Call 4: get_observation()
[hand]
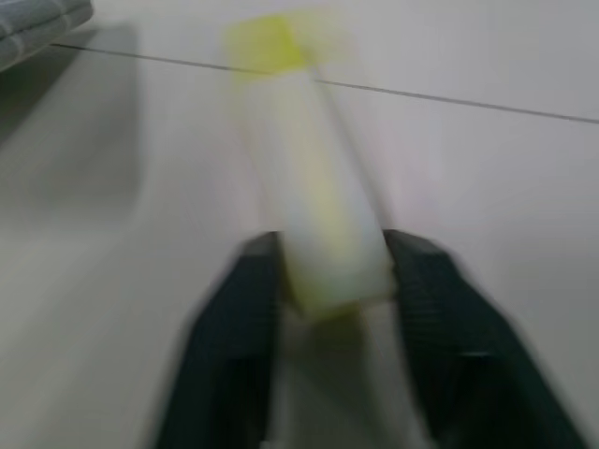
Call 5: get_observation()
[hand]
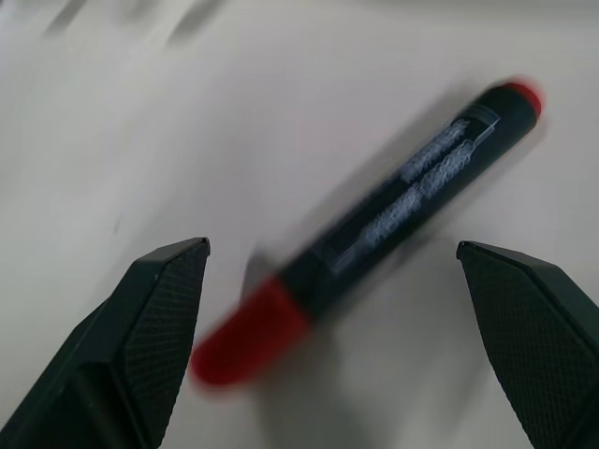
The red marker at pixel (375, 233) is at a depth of 0.10 m.
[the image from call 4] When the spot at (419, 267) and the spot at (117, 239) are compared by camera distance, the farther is the spot at (117, 239).
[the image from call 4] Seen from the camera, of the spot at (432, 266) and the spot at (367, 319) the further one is the spot at (367, 319).
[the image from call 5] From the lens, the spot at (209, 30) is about 0.17 m away.
